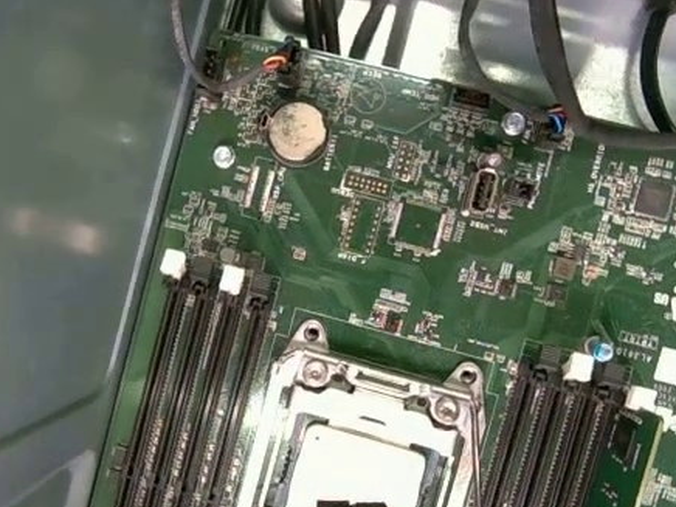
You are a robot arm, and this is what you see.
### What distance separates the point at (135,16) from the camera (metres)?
~0.165 m

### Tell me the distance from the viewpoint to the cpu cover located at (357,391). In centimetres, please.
~20.8 cm

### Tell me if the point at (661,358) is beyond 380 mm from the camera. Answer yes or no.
No

